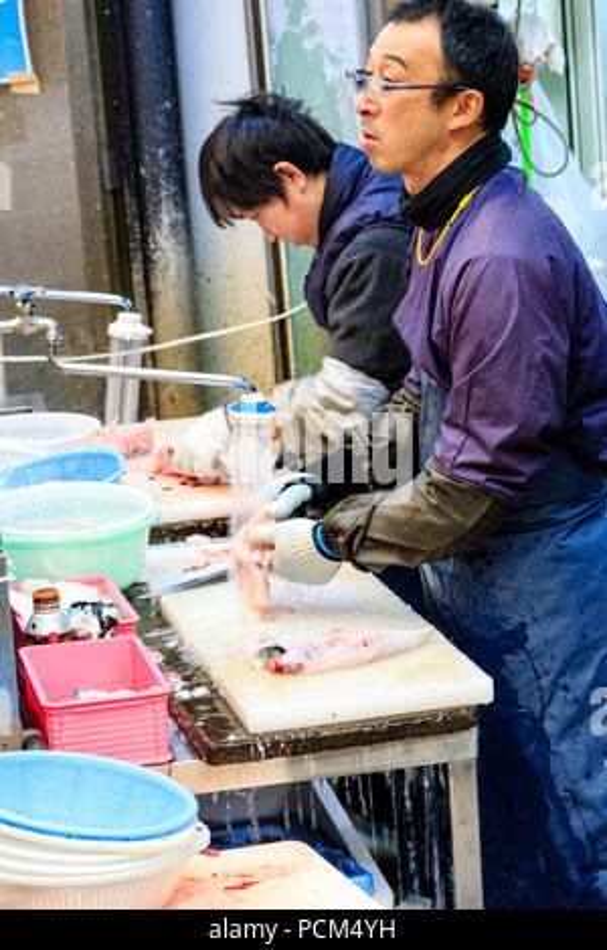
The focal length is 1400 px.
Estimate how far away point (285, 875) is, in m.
2.344
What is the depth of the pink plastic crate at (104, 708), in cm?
266.4
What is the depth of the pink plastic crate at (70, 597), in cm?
302.1
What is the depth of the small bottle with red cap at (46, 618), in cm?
287.5
